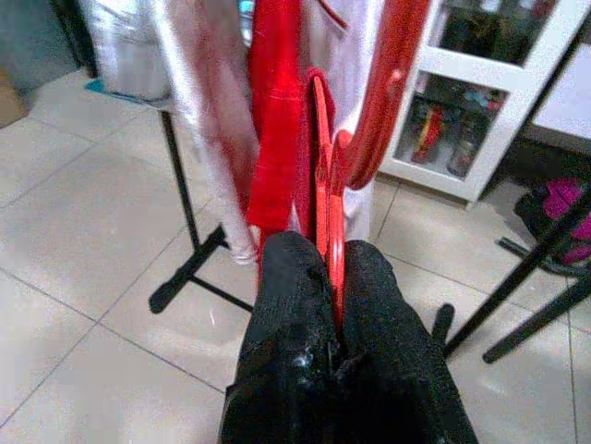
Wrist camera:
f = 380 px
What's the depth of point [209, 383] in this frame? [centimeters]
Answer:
Roughly 82.4 centimeters.
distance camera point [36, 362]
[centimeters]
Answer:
Roughly 84.5 centimeters.
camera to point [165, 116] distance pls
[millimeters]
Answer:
Roughly 669 millimeters.
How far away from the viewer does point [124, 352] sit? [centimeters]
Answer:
Roughly 86.2 centimeters.
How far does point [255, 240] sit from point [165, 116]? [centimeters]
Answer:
Roughly 30.4 centimeters.
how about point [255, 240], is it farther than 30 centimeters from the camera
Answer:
Yes.
